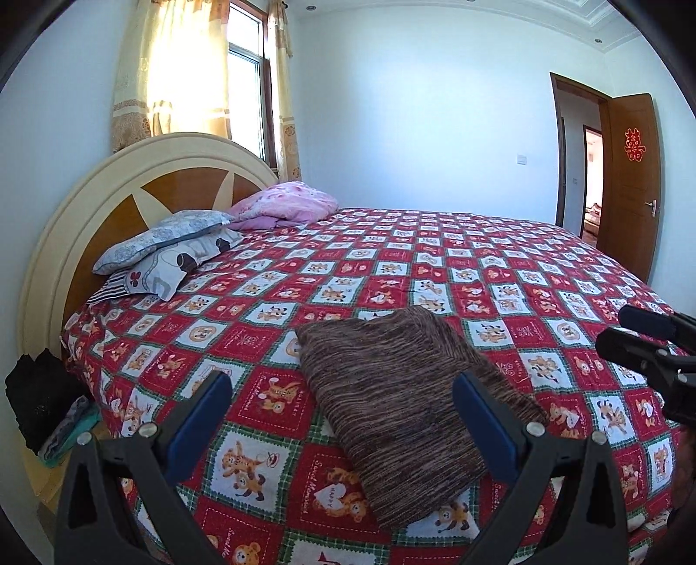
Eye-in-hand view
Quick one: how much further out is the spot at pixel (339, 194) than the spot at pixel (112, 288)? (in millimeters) 1775 millimetres
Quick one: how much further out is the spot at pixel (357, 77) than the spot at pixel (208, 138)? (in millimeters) 780 millimetres
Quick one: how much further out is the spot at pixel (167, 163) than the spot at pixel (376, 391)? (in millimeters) 595 millimetres
